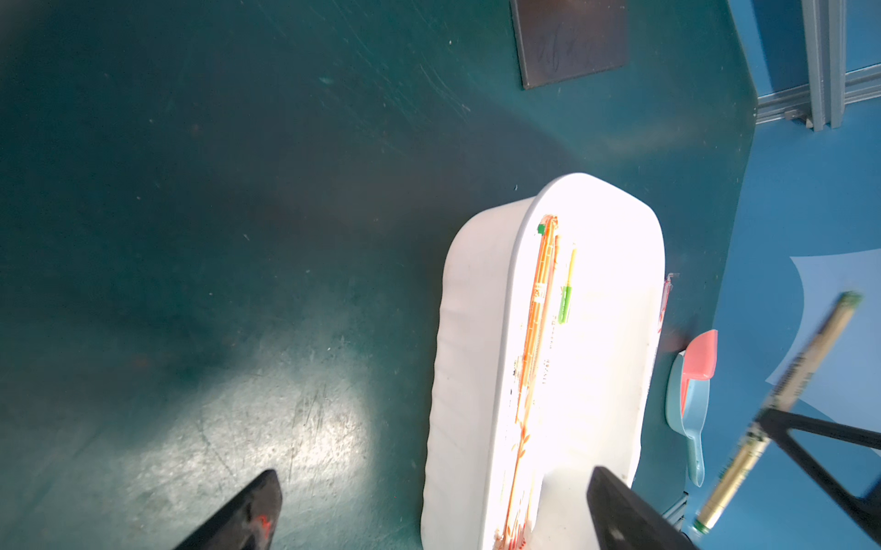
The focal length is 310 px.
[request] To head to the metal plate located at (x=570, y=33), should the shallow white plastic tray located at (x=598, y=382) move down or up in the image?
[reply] Up
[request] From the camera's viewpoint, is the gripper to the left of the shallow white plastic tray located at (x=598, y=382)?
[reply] Yes
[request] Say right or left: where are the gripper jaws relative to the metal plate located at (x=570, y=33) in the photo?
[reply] Left
